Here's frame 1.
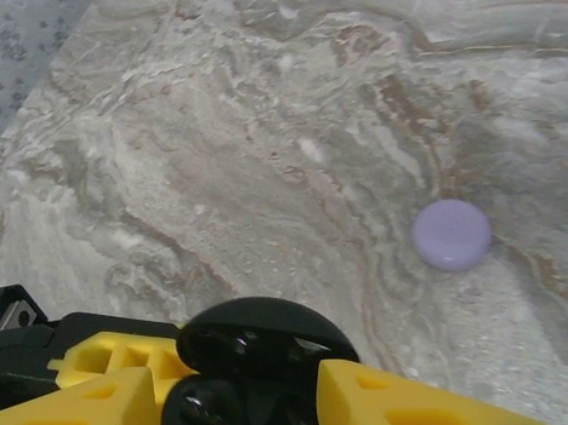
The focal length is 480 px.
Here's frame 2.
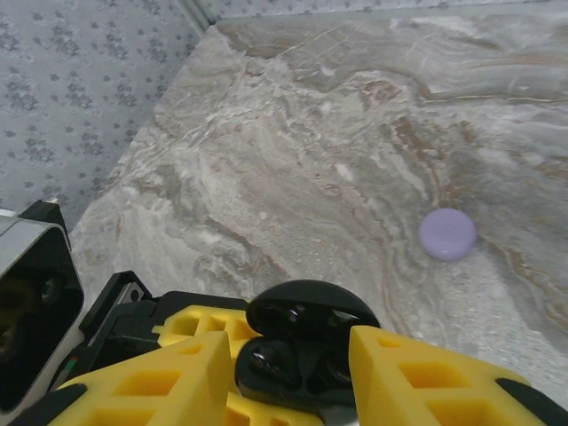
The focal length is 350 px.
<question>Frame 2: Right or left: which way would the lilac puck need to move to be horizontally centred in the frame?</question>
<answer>Left</answer>
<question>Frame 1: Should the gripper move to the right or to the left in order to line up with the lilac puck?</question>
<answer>Right</answer>
